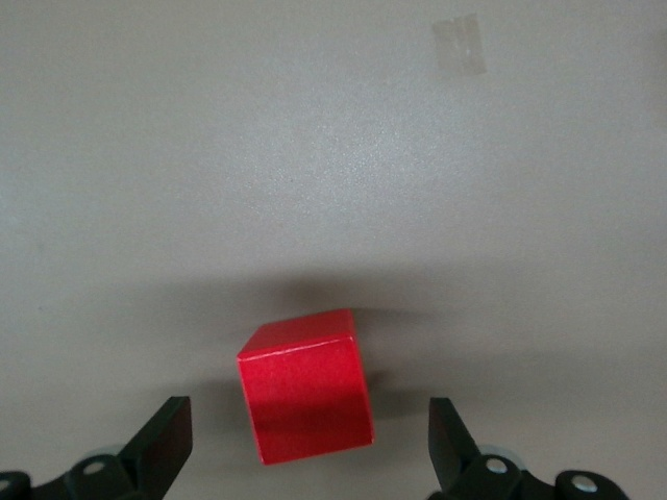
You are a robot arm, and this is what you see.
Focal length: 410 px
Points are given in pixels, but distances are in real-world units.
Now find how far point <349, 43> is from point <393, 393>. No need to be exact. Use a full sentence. Measured point to point, point <393, 393> and point <349, 43> are 180 millimetres apart.
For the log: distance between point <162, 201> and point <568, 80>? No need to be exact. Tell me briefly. The straight-line distance between point <162, 201> and point <568, 80> is 213 millimetres.
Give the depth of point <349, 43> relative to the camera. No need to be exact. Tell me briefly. The range from the camera to point <349, 43> is 198 millimetres.
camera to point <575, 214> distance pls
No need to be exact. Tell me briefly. Looking through the camera, point <575, 214> is about 206 millimetres away.
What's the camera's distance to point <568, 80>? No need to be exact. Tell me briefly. Point <568, 80> appears at a camera distance of 200 millimetres.
